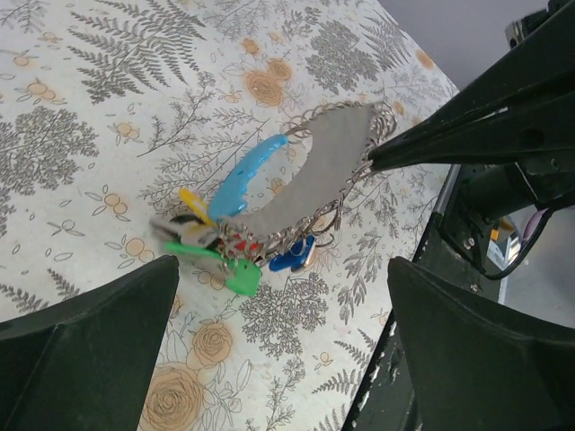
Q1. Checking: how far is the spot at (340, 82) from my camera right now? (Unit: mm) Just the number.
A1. 429

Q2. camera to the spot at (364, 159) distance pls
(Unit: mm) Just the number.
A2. 190

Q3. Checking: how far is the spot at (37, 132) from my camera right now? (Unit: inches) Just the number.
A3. 9.0

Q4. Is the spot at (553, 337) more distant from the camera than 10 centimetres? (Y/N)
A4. N

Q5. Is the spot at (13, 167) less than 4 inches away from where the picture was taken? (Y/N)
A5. N

